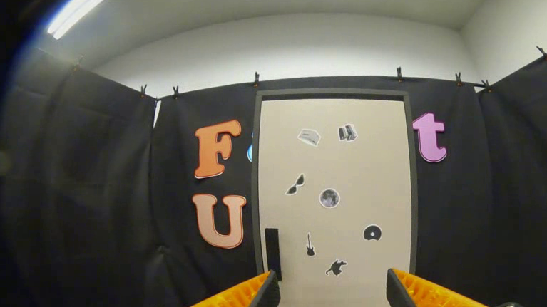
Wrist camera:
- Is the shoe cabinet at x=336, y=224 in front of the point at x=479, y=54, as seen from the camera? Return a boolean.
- true
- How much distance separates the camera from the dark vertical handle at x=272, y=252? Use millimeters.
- about 449 millimeters
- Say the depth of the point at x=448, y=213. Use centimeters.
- about 88.5 centimeters
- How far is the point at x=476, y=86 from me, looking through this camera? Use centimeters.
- about 94.6 centimeters
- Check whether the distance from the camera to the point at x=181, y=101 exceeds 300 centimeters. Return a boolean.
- false
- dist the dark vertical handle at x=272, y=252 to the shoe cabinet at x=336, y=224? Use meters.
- about 0.151 meters
